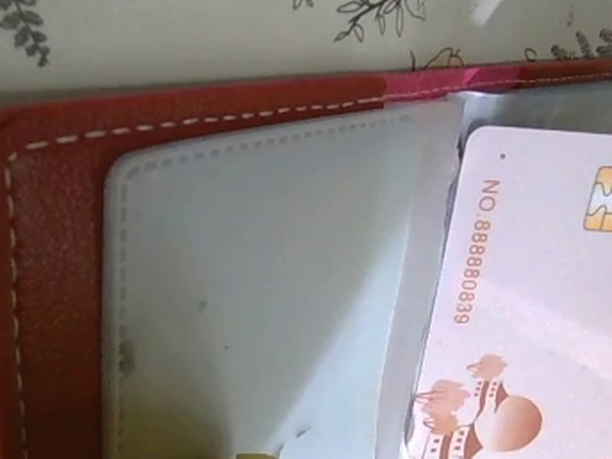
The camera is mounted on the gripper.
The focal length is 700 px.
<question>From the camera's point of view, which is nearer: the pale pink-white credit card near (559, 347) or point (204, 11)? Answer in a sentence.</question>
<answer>Weighing the pale pink-white credit card near (559, 347) against point (204, 11) for camera distance, the nearer is point (204, 11).</answer>
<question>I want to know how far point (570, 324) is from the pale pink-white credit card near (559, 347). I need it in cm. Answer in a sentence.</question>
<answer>Point (570, 324) and the pale pink-white credit card near (559, 347) sit about 0.5 cm from each other.</answer>
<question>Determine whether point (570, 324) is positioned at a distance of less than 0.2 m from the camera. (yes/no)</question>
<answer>yes</answer>
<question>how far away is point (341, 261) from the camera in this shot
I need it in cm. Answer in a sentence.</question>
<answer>Measured from the camera, point (341, 261) is 10.2 cm away.</answer>
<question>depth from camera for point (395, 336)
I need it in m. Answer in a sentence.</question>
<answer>From the lens, point (395, 336) is about 0.122 m away.</answer>
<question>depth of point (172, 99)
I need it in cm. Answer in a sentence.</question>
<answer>Looking through the camera, point (172, 99) is about 7.1 cm away.</answer>
